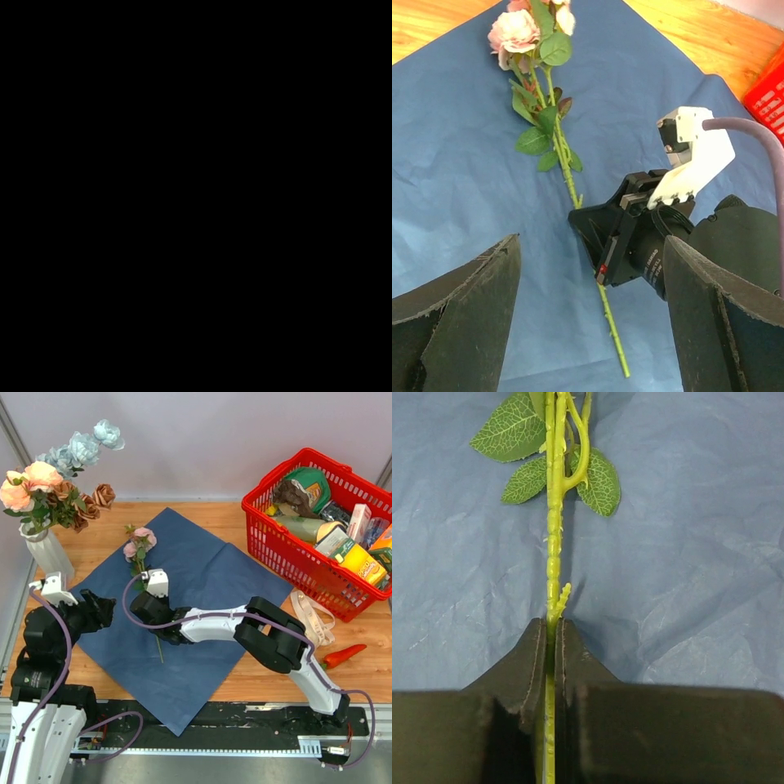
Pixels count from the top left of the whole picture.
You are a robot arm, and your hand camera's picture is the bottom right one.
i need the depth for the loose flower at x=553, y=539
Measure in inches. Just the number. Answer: 5.6
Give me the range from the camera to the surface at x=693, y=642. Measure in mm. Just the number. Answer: 147
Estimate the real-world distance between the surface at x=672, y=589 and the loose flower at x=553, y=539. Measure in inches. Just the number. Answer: 2.1
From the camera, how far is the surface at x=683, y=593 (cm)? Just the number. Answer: 14.8
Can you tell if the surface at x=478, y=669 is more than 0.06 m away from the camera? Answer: Yep.
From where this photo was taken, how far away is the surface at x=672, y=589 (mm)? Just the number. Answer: 149
